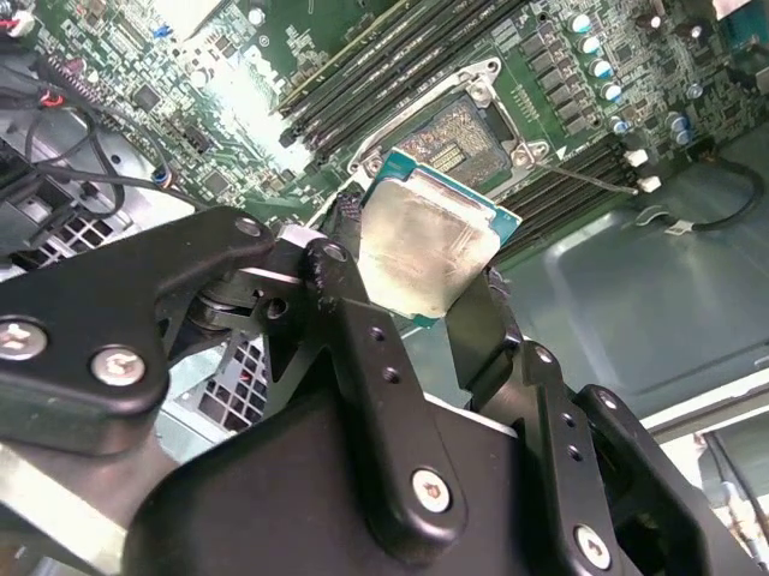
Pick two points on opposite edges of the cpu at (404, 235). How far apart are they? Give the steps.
True size: about 4.1 cm
Edges: (362, 212), (476, 274)
Size in pixels = sqrt((476 - 362)^2 + (274 - 212)^2) = 130 px
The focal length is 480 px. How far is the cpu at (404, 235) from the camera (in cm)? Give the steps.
Distance = focal length * true size / size in pixels = 480 * 4.1 / 130 = 15.1 cm
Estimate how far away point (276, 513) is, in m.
0.06
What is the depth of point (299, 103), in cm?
26.1
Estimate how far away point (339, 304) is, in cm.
9.0
